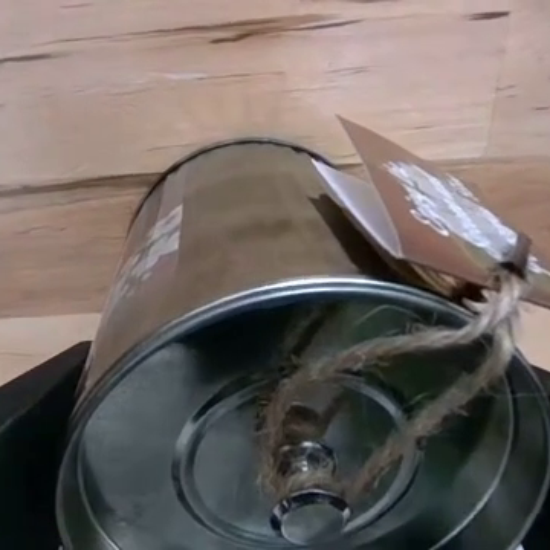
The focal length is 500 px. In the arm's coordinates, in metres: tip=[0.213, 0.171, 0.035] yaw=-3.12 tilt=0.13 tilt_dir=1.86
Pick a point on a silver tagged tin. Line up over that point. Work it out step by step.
Silver tagged tin: pixel (307, 381)
Going straight down, the gripper lands at: (286, 360)
Offset right in the image ≈ -0.002 m
Offset up in the image ≈ 0.021 m (as if seen from straight overhead; perspective puts the point's pixel below the landing spot)
Image right, in the arm's axes = (cos(yaw), sin(yaw)) = (cos(-3.12), sin(-3.12)) = (-1.000, -0.022)
Image up, in the arm's axes = (-sin(yaw), cos(yaw)) = (0.022, -1.000)
Move = offset right · image right + offset up · image up = -0.002 · (-1.000, -0.022) + 0.021 · (0.022, -1.000) = (0.002, -0.021) m
Target = tip + move = (0.213, 0.171) + (0.002, -0.021) = (0.215, 0.150) m
Distance to move = √(0.002² + (-0.021)²) = 0.021 m
Lined up already (within 0.02 m)? 0.021 ≥ 0.02, so no
